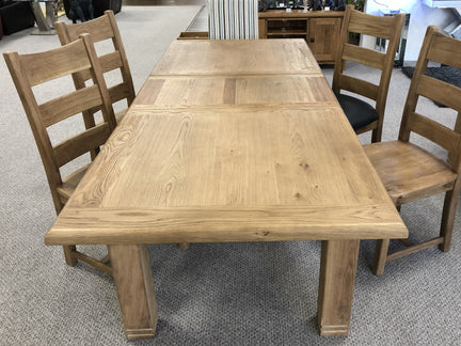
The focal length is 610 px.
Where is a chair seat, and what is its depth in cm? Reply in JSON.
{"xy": [409, 175], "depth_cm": 247.4}
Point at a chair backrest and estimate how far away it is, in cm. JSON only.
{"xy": [63, 103], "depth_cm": 238.3}
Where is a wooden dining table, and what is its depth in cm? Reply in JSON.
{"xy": [231, 171], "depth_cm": 199.7}
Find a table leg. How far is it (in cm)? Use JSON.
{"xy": [336, 285], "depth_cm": 215.9}
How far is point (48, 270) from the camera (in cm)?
259.2
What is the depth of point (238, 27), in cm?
359.6
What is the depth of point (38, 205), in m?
3.02
